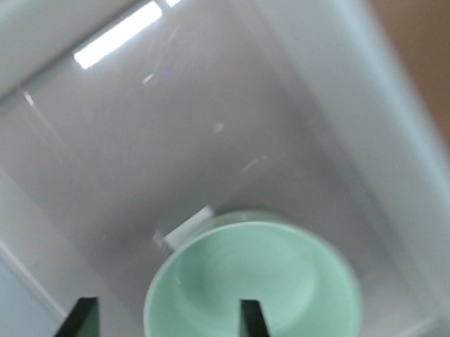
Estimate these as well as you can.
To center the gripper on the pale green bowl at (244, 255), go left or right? Measured against the claw, the pale green bowl at (244, 255) lies right.
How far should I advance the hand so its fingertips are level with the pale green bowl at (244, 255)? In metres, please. Projected onto the approach axis, the distance from the fingertips to the pale green bowl at (244, 255) comes to 0.123 metres.
